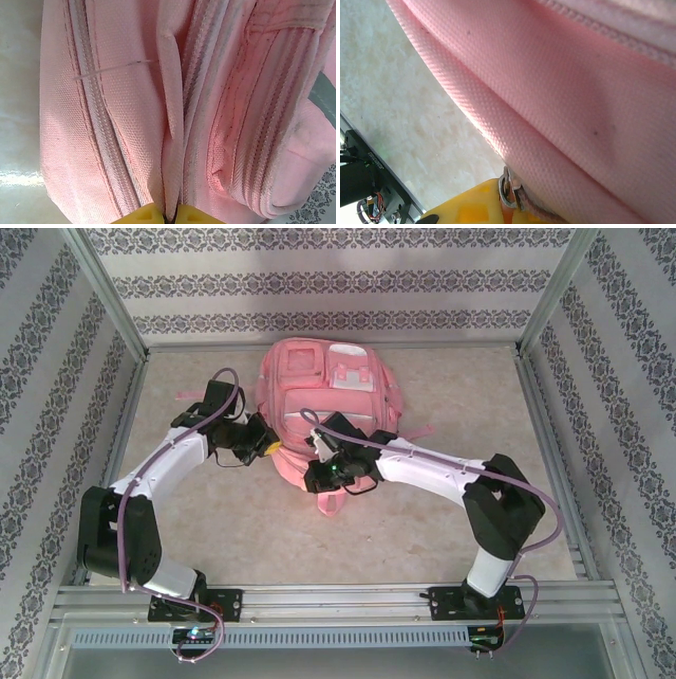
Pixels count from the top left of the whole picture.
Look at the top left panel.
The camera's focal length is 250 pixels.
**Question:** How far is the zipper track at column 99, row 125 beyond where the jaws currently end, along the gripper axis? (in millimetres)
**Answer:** 19 mm

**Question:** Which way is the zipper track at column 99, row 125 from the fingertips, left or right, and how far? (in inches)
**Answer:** left by 1.1 in

